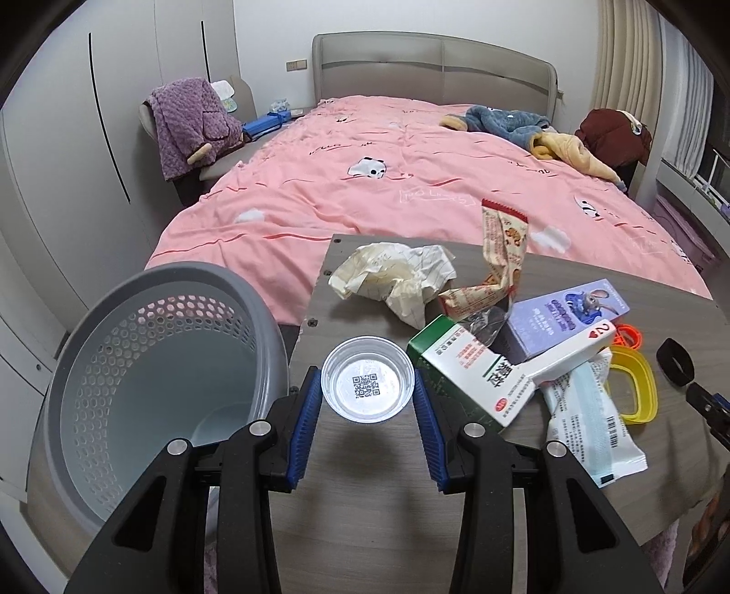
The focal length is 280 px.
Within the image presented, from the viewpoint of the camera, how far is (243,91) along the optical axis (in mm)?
1286

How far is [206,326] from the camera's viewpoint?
28.0 centimetres

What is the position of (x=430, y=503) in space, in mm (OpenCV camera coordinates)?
(36, 109, 130)

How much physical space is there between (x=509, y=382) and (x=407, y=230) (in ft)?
1.086

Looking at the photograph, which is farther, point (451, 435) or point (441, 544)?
point (441, 544)

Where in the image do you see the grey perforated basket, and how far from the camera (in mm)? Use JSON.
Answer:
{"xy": [151, 366], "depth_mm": 269}

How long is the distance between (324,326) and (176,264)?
167 millimetres

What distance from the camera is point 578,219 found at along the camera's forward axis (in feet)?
1.477

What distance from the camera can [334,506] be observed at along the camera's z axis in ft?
0.428

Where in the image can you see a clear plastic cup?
(367, 386)

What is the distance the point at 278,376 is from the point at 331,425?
4.5cm

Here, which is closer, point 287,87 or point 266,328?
point 266,328

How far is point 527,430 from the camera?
0.154 meters

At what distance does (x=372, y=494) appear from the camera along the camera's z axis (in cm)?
13.6

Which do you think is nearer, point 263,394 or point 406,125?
point 263,394

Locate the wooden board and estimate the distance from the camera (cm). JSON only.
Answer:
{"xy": [365, 480], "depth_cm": 14.1}

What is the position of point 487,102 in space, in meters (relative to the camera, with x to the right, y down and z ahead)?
(0.898, -1.554, 1.507)

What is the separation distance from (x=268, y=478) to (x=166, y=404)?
1.154 feet

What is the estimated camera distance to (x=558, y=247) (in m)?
0.388

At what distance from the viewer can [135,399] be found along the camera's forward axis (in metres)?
0.247
